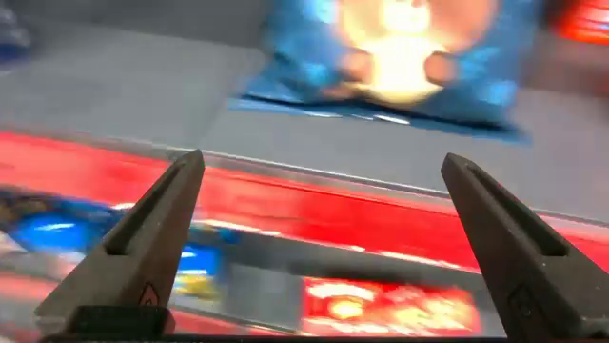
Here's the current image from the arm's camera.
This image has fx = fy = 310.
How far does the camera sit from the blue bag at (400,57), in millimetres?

167 millimetres

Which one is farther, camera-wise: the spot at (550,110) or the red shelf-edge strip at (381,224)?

The spot at (550,110)

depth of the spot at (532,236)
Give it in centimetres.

8.1 centimetres

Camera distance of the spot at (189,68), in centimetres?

24.9 centimetres

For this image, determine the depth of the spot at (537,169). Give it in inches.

7.7 inches

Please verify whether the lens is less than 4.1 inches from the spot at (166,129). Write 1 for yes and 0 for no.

0

